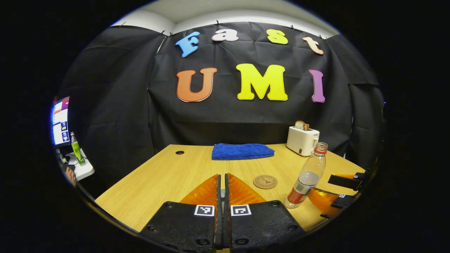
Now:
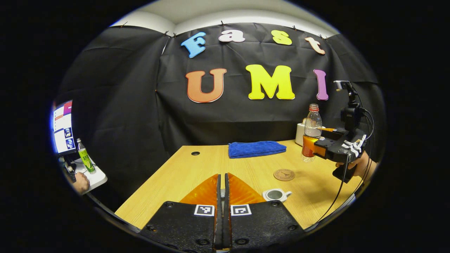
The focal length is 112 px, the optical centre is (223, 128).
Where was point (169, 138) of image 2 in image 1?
[158, 136]
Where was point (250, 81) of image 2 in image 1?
[240, 80]
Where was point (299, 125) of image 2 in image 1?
[290, 128]
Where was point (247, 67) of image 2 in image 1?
[238, 66]
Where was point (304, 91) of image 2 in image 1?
[299, 92]
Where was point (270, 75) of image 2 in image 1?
[262, 74]
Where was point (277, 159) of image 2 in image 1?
[262, 163]
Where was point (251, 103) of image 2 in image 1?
[241, 104]
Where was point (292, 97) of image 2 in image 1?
[285, 98]
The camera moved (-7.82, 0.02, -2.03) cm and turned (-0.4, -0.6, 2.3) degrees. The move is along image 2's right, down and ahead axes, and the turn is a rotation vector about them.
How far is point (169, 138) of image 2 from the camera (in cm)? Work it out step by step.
Same point in image 1: (158, 136)
Lens distortion: too large to triangulate
Depth by eye ≈ 80.2 cm
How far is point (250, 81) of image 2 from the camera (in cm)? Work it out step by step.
Same point in image 1: (240, 80)
Lens distortion: too large to triangulate
Depth by eye ≈ 68.6 cm
